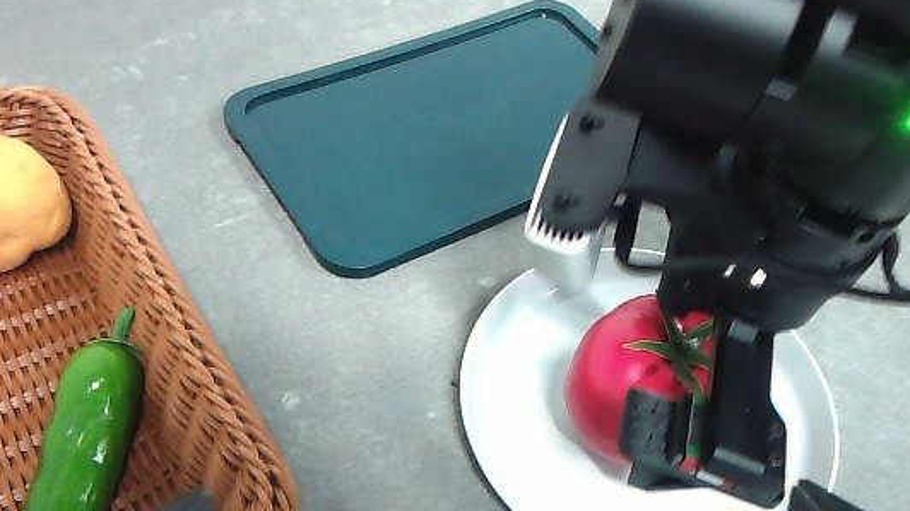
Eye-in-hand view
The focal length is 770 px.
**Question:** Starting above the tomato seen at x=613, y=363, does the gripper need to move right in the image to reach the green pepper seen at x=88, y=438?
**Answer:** No

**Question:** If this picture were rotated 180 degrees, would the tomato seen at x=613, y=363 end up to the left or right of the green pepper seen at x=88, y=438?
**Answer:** Left

